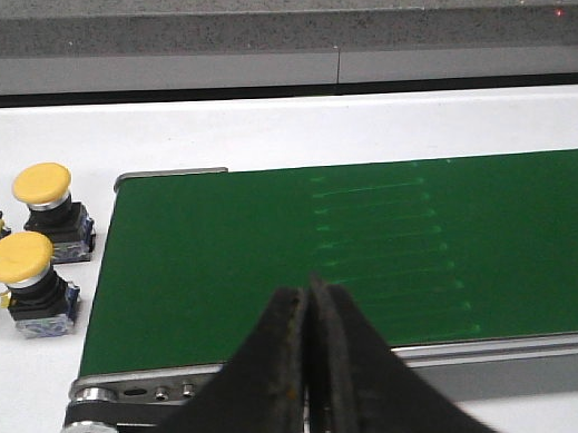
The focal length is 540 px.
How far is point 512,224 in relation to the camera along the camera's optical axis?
353 mm

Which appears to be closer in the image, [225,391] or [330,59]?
[225,391]

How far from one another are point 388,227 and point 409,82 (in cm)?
27.5

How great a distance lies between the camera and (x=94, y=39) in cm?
51.9

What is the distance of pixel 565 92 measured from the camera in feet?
1.86

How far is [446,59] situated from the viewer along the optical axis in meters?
0.55

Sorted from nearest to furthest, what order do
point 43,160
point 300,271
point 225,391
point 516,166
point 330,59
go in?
point 225,391 → point 300,271 → point 516,166 → point 43,160 → point 330,59

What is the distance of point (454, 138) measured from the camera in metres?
0.52

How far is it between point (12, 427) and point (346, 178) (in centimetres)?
26.2

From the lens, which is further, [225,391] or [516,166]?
[516,166]

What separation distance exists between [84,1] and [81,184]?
0.18 meters

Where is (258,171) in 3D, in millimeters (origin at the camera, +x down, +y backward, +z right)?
(-32, -392, -22)

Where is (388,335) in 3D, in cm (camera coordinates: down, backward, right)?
(6.5, -30.2, 5.5)

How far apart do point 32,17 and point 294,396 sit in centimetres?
52.4

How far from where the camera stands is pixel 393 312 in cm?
31.1

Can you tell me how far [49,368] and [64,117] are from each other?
28.1 centimetres

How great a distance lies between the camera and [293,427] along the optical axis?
0.07 meters

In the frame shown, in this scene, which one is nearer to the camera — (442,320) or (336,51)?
(442,320)

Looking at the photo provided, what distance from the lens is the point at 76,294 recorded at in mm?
388

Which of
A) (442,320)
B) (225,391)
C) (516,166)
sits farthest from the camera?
(516,166)

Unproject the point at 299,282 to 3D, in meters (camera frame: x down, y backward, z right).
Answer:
(0.039, -0.327, 0.006)

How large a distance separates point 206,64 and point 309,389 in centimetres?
48.2

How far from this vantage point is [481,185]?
1.243ft
